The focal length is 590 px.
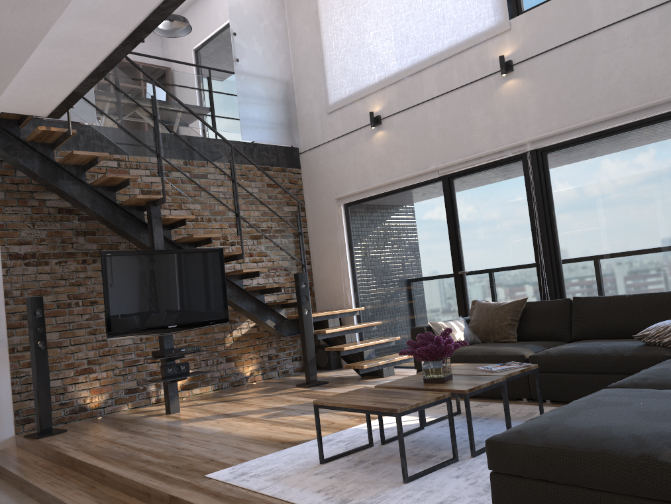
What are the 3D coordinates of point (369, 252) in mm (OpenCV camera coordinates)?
(409, 13, 7117)

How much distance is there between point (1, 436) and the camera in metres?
5.19

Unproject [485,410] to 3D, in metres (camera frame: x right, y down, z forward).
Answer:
(1.05, 1.11, 4.10)

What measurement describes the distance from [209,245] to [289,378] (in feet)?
6.02

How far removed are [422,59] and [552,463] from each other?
17.0 feet

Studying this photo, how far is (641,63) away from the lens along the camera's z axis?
15.4ft

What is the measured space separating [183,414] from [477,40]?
14.9 ft

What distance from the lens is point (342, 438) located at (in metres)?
3.75

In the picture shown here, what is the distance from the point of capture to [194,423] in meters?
4.85

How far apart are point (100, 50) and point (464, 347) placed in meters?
3.44

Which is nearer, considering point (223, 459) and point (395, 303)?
point (223, 459)

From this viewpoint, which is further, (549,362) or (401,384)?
(549,362)

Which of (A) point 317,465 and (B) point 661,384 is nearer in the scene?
(B) point 661,384

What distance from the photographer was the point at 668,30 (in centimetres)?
456

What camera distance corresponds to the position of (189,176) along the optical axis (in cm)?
569

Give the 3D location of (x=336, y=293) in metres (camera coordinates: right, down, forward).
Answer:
(0.01, 0.53, 7.48)

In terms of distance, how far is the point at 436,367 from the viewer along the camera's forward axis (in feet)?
11.0

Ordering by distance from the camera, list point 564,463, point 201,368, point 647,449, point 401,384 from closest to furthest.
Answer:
point 647,449 < point 564,463 < point 401,384 < point 201,368

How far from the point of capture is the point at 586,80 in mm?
5036

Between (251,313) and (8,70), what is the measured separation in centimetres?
391

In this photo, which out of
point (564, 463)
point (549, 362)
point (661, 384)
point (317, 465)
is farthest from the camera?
point (549, 362)

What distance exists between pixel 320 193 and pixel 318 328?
1780mm

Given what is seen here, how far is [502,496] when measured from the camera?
2.08 meters
